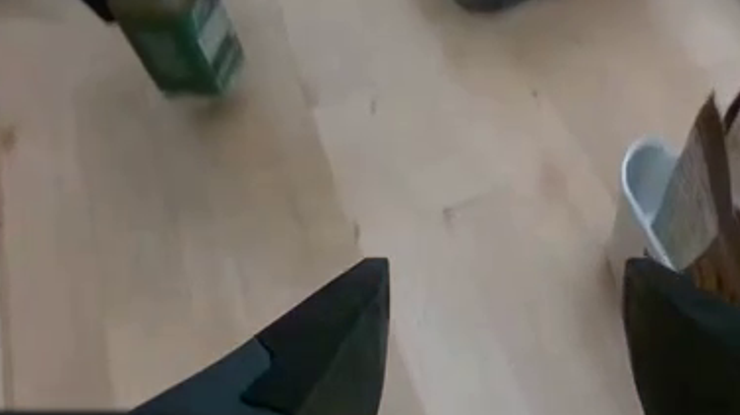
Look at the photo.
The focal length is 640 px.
A crop window starts centred on the image; to move it farther from the green-lidded jar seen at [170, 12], should it slide right or left?
right

Would the green-lidded jar survive a crop that discards the left half of the image?
no

